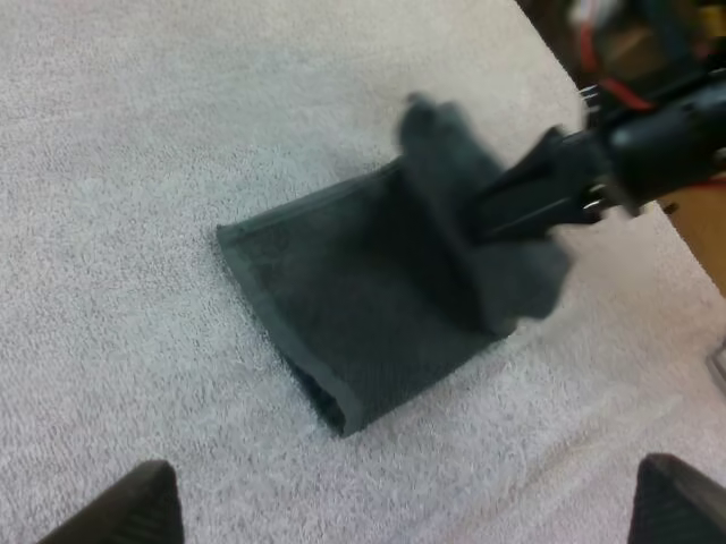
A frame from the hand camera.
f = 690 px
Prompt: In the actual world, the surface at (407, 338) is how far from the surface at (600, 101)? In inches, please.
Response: Straight line: 7.0 in.

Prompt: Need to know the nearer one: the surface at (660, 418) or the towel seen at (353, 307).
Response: The towel seen at (353, 307).

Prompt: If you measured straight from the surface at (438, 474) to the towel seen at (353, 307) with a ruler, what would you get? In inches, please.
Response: Roughly 4.3 in.

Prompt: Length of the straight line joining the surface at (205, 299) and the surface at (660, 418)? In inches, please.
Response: Around 13.1 in.

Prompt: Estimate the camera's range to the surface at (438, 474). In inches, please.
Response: It's roughly 15.7 in from the lens.

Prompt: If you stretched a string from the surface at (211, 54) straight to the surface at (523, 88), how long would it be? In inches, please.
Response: About 11.2 in apart.

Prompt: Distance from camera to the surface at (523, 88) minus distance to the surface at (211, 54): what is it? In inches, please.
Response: The gap is 6.3 in.

